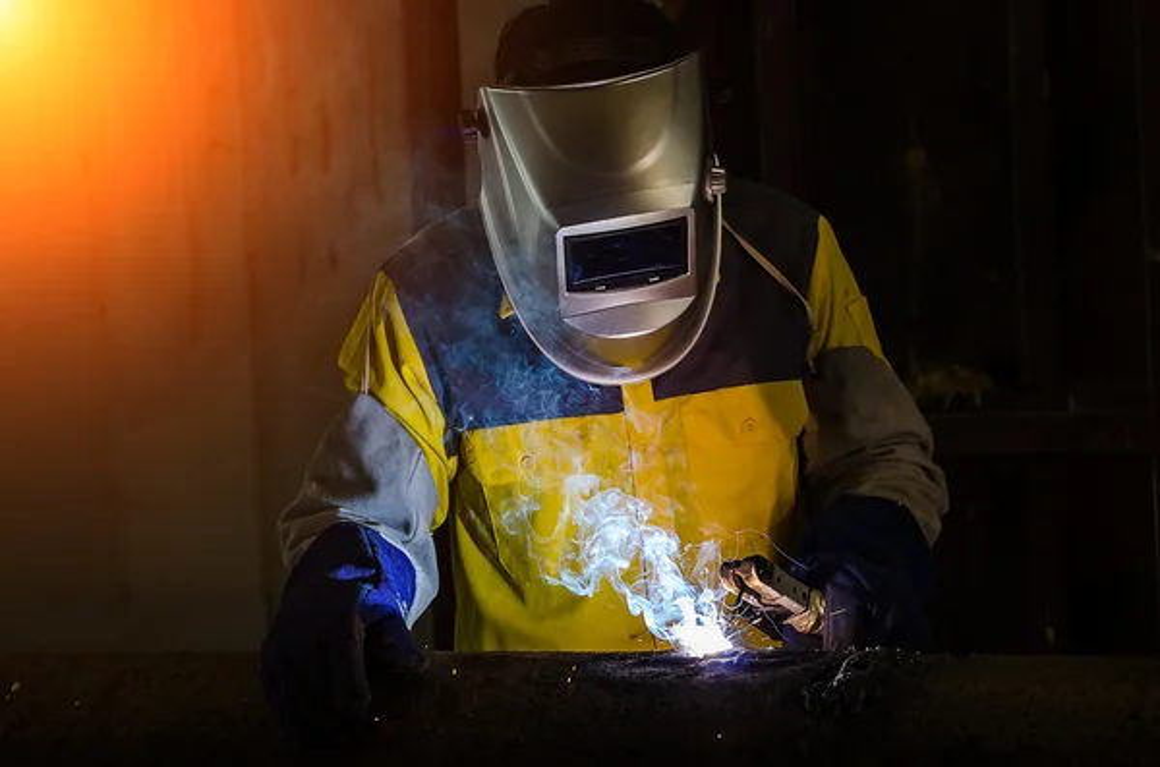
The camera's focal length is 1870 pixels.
Operator: Of the welder's glove at (339, 636) and the yellow and gray jacket at (644, 443), which is a longer way from the camera?
Robot: yellow and gray jacket
Operator: how far is the welder's glove at (339, 636) from pixel (797, 114) in real life
I need it in centimeters. Just the number.
Robot: 121
Operator: How far is the welding electrode holder at (776, 594) to the yellow and gray jacket at (644, 443) (centimeters)? Just the number.
Robot: 32
Operator: Is pixel (1010, 414) or is pixel (911, 551) the farther one from the camera?
Robot: pixel (1010, 414)
Operator: Depth of the welding electrode holder at (776, 594) from the viewer (centimeters)? Just the number.
Robot: 191
Operator: What's the range from the camera to pixel (797, 114) (centimeters)? Just the number.
Robot: 269
